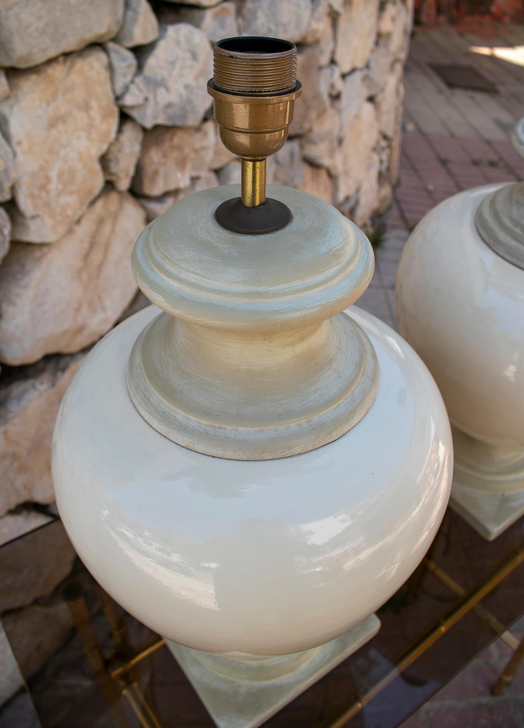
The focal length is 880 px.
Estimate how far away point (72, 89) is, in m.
0.66
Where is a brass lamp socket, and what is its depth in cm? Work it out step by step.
Pixel: (254, 121)
Opposite edges: (252, 231), (254, 36)
Apparent size = √((254 - 252)² + (231 - 36)²) = 195 px
Physical size ≈ 9.5 cm
Depth = focal length × physical size / apparent size = 880 × 9.5 / 195 = 42.9 cm
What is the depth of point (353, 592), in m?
0.46
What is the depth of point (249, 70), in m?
0.41
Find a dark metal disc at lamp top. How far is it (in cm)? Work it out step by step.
Pixel: (252, 216)
Opposite edges: (214, 216), (292, 216)
Apparent size = 292 - 214 = 78 px
Physical size ≈ 4.0 cm
Depth = focal length × physical size / apparent size = 880 × 4.0 / 78 = 45.1 cm
